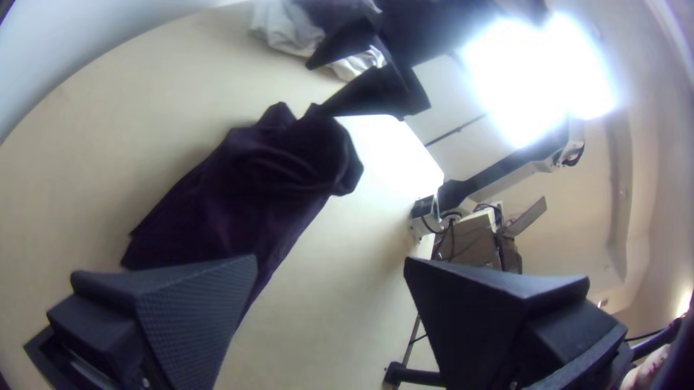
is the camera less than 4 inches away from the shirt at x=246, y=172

no

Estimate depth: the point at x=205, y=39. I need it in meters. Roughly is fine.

Looks like 0.34 meters.

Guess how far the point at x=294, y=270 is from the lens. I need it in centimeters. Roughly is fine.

I'd estimate 33 centimeters.

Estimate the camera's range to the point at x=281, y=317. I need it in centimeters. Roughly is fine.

Roughly 30 centimeters.

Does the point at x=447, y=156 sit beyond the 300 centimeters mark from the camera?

no

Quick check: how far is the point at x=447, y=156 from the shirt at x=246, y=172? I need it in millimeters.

Straight line: 1690 millimeters.

